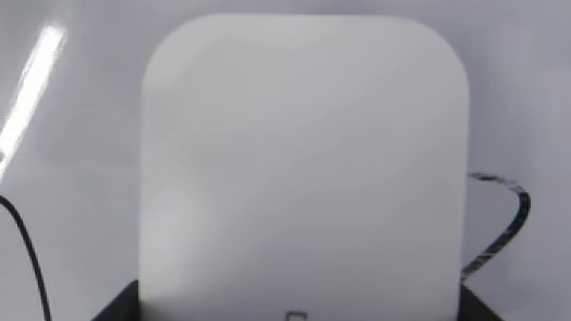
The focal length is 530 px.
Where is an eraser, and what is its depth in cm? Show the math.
Location: (302, 230)
Edge pixels: (139, 247), (461, 252)
Apparent size = √((461 − 139)² + (252 − 247)²) = 322 px
True size ≈ 6.4 cm
Depth = focal length × true size ÷ apparent size = 530 × 6.4 ÷ 322 = 10.5 cm
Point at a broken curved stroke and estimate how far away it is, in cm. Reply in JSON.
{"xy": [523, 209], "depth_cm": 12.7}
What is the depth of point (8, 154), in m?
0.131
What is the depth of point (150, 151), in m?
0.106
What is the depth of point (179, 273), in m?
0.108
